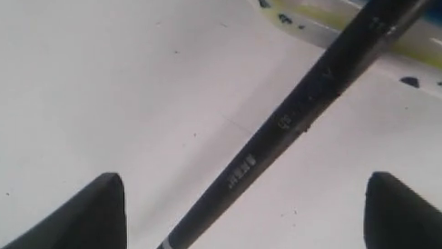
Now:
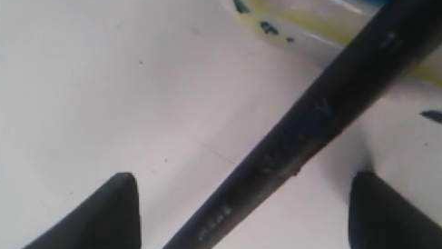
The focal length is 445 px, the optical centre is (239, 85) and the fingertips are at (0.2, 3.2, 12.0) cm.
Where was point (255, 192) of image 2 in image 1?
[275, 144]
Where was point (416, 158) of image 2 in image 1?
[397, 119]
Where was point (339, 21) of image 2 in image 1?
[338, 12]
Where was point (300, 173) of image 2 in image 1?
[310, 129]
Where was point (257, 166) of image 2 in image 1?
[277, 124]
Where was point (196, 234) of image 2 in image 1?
[227, 183]
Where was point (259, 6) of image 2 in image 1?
[277, 3]
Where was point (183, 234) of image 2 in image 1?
[217, 183]
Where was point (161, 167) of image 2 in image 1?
[190, 141]
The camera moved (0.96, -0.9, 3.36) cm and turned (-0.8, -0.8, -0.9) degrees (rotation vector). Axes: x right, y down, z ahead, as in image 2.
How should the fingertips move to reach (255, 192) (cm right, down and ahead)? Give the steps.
Match in image 1: (275, 144)
Lens distortion: small
With the camera's turn undone = (275, 144) rotated by (0.8, 0.8, 0.9) degrees = (280, 138)
Disparity in y = 138 - 192 = -54 px
Pixels from centre = 138 - 85 = 53 px
Depth = (focal length * move down - pixels from centre * move ahead) / disparity = (445 * (-0.9) - 53 * 3.36) / (-54) = (-400.5 - 178.08) / (-54) = -578.58 / (-54) = 10.7 cm
Right of the camera = (x - centre x) * depth / focal length = (255 - 239) * 10.7 / 445 = 0.4 cm
Down from the camera = (y - centre y) * depth / focal length = (192 - 85) * 10.7 / 445 = 2.6 cm
From the fingertips = (right, down, depth) - fingertips = (0.4, 2.6, 10.7) - (0.2, 3.2, 12.0) = (0.2, -0.6, -1.3) cm
Between the fingers? maybe
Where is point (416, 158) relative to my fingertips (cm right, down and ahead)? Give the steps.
Match in image 1: (397, 119)
Lens distortion: small
With the camera's turn undone = (397, 119) rotated by (0.8, 0.8, 0.9) degrees = (403, 115)
Disparity in y = 115 - 158 = -43 px
Pixels from centre = 115 - 85 = 30 px
Depth = (focal length * move down - pixels from centre * move ahead) / disparity = (445 * (-0.9) - 30 * 3.36) / (-43) = (-400.5 - 100.8) / (-43) = -501.3 / (-43) = 11.7 cm
Right of the camera = (x - centre x) * depth / focal length = (416 - 239) * 11.7 / 445 = 4.7 cm
Down from the camera = (y - centre y) * depth / focal length = (158 - 85) * 11.7 / 445 = 1.9 cm
From the fingertips = (right, down, depth) - fingertips = (4.7, 1.9, 11.7) - (0.2, 3.2, 12.0) = (4.5, -1.3, -0.3) cm
Between the fingers? maybe
